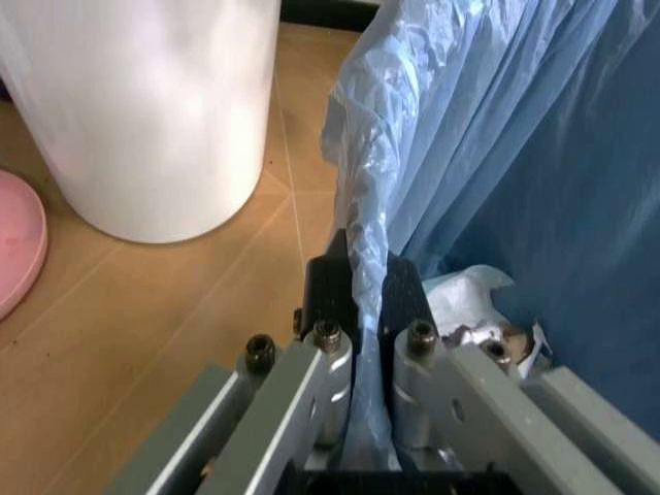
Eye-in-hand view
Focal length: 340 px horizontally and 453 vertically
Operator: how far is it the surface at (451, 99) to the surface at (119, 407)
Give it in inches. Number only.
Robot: 17.8
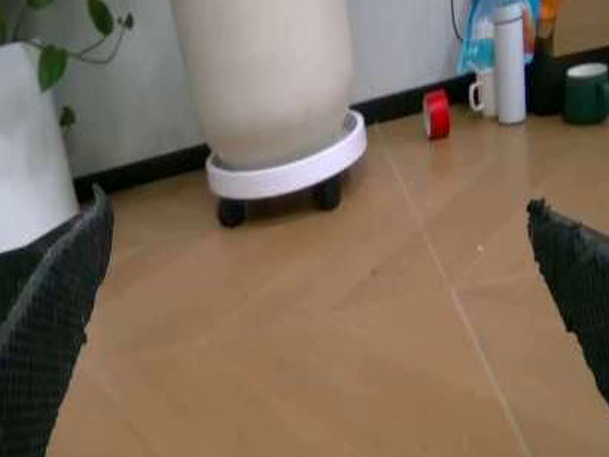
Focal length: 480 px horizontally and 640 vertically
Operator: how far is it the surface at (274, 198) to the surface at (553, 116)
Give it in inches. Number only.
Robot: 28.2
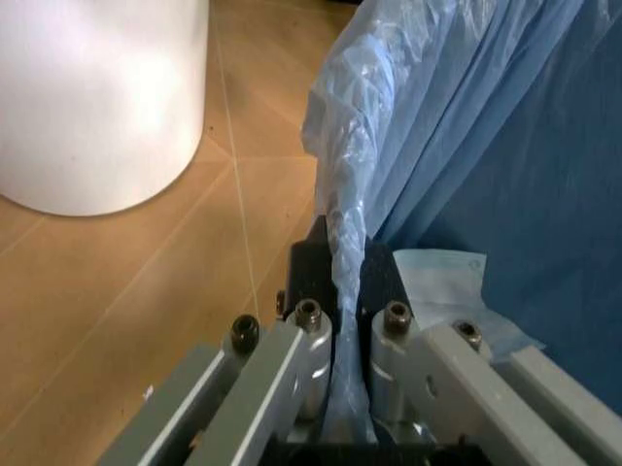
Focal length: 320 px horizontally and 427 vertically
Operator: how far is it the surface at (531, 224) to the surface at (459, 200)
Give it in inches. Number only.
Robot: 1.7
